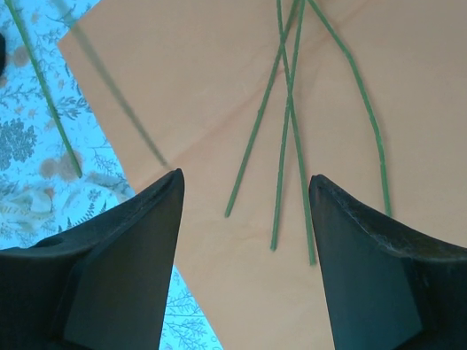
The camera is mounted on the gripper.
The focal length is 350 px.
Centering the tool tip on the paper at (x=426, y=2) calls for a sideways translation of 8 inches to the right.
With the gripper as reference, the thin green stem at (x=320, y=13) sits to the right.
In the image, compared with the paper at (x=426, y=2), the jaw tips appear lower.
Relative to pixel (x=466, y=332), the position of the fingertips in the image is higher.
